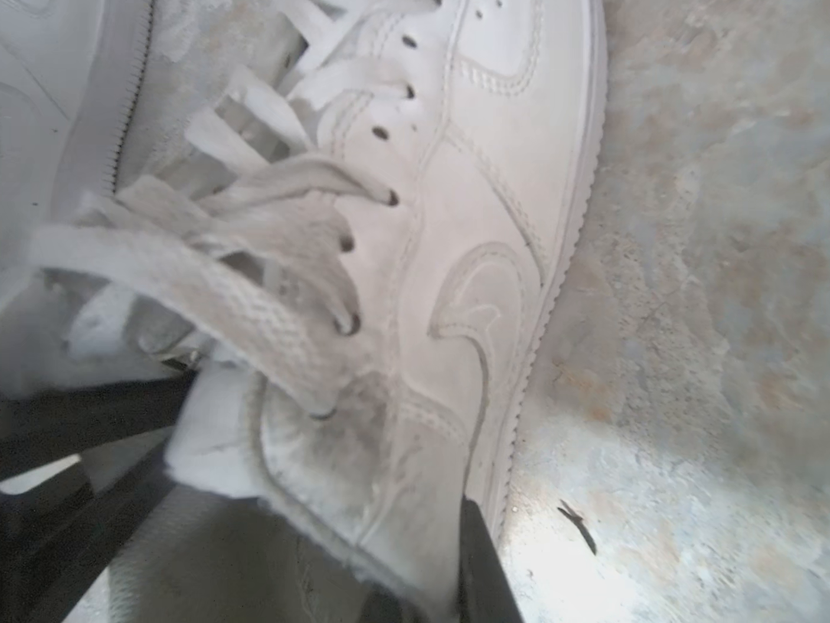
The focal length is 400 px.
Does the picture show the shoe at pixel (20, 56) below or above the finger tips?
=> above
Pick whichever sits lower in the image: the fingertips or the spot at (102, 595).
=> the spot at (102, 595)
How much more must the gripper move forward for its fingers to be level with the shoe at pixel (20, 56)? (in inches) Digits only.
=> 7.2
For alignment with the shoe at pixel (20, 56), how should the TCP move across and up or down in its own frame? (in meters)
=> 0.229 left; 0.099 up
